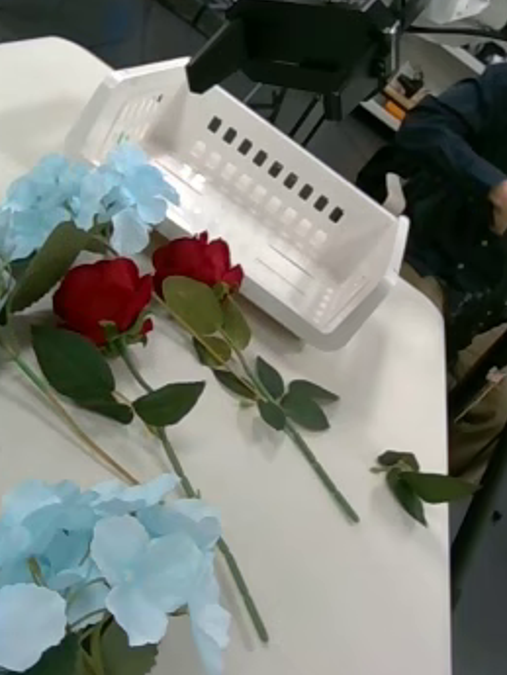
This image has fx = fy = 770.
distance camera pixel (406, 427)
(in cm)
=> Roughly 84.0cm.
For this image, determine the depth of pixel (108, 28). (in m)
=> Depth: 4.005m.
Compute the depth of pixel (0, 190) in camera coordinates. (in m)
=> That's 0.722m.
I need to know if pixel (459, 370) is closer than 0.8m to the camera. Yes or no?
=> No
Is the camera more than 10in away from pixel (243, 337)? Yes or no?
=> Yes
